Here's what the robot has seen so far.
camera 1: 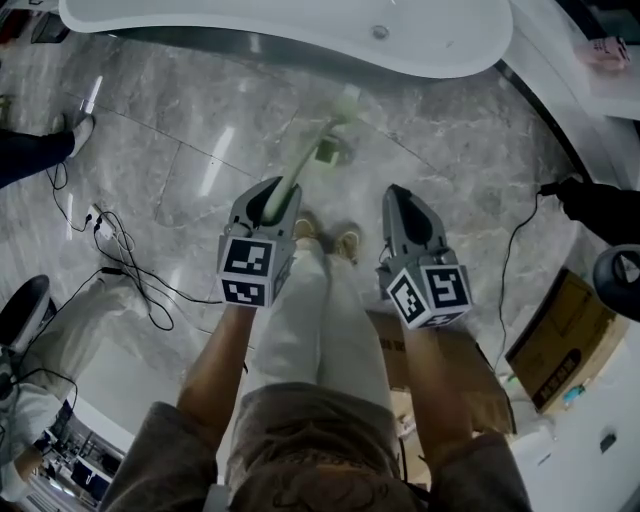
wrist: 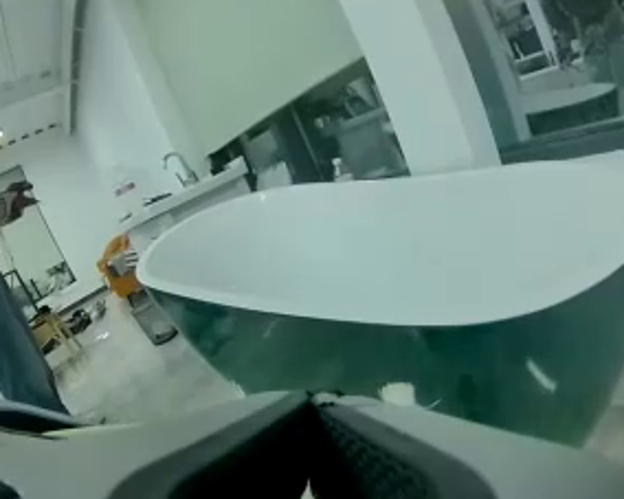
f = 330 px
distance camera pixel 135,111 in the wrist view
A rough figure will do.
88 inches.

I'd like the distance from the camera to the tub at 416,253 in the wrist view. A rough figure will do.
37 inches.

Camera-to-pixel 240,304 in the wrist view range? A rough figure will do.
22 inches.

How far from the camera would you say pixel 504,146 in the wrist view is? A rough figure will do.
41 inches.

